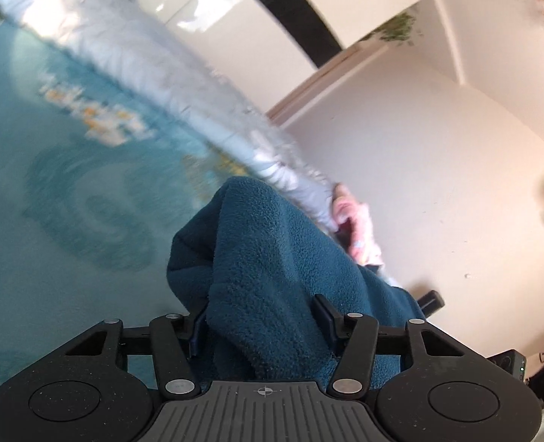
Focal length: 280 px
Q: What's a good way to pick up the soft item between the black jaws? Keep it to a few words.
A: Pinch a thick fold firmly
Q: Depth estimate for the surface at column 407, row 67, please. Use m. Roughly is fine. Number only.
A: 2.8
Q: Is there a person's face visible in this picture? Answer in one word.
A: No
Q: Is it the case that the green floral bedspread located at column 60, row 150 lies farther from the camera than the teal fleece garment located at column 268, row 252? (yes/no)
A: yes
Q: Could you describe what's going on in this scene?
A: A black gripper is at a bunched-up, dark teal piece of soft fabric. Behind it, out of focus, is a blue-green floral cover with a paler section, along with something pink and pale walls. The whole view is tilted at an angle.
